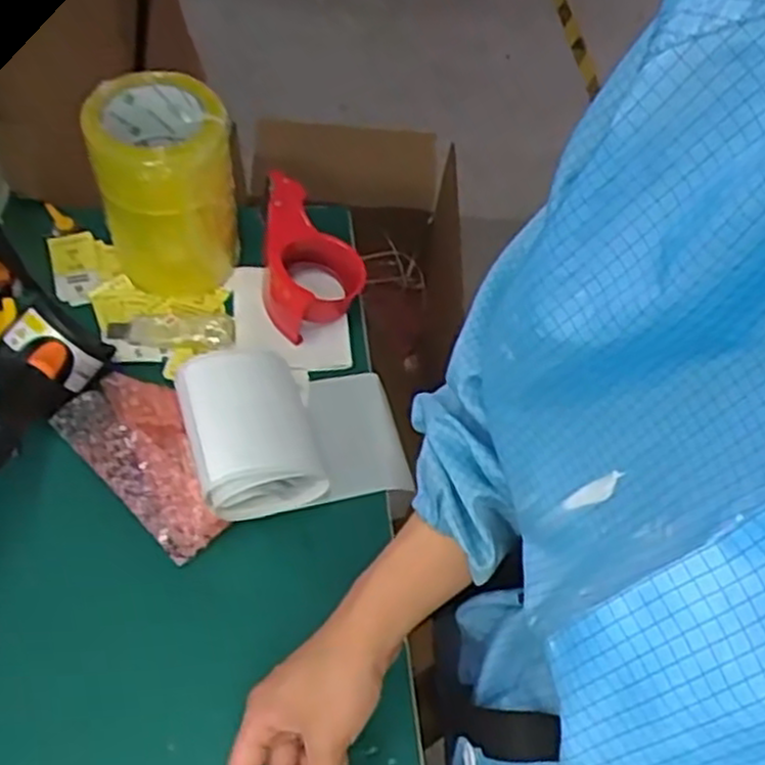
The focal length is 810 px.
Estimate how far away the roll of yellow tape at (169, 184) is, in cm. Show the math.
Endpoints: (141, 71), (200, 296)
True size ~ 20.1 cm
Size in pixels = sqrt((200 - 141)**2 + (296 - 71)**2) = 233 px
Depth = focal length * true size / size in pixels = 810 * 20.1 / 233 = 69.9 cm
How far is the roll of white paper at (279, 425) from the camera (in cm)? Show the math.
Endpoints: (189, 443), (389, 408)
True size ~ 16.2 cm
Size in pixels = sqrt((389 - 189)**2 + (443 - 408)**2) = 203 px
Depth = focal length * true size / size in pixels = 810 * 16.2 / 203 = 64.6 cm
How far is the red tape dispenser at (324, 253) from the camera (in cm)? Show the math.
Endpoints: (293, 179), (294, 344)
True size ~ 15.3 cm
Size in pixels = sqrt((294 - 293)**2 + (344 - 179)**2) = 165 px
Depth = focal length * true size / size in pixels = 810 * 15.3 / 165 = 75.1 cm
